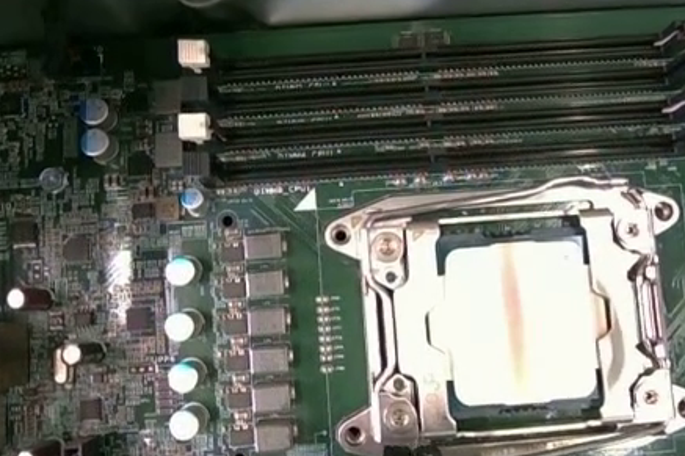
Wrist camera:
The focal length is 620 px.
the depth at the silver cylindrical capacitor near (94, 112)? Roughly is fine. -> 17 centimeters
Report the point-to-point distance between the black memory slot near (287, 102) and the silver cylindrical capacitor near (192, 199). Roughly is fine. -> 4 centimeters
